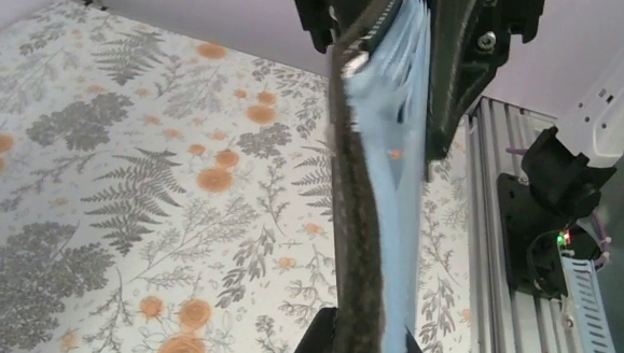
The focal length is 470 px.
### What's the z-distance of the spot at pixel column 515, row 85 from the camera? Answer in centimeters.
79.6 centimeters

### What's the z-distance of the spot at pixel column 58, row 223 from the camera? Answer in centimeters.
48.8 centimeters

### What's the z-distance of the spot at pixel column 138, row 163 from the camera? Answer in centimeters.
56.4 centimeters

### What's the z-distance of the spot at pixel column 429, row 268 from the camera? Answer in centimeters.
52.7 centimeters

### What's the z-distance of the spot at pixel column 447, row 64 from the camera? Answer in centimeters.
13.8 centimeters

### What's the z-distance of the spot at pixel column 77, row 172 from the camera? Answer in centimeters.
53.8 centimeters

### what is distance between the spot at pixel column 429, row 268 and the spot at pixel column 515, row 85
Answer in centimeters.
44.1 centimeters

